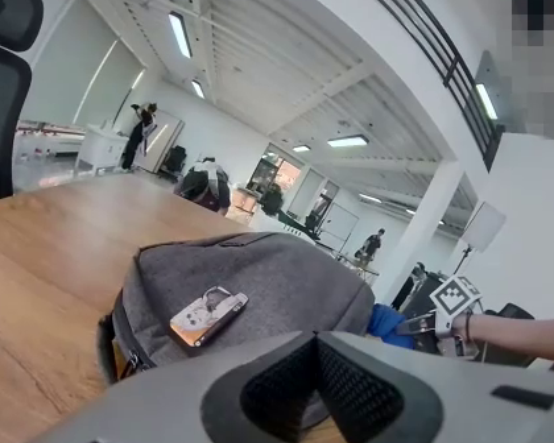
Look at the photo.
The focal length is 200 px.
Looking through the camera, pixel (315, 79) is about 8 ft away.
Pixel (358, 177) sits 15 ft from the camera.
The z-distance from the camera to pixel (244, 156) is 17 ft.
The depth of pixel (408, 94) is 5 ft.
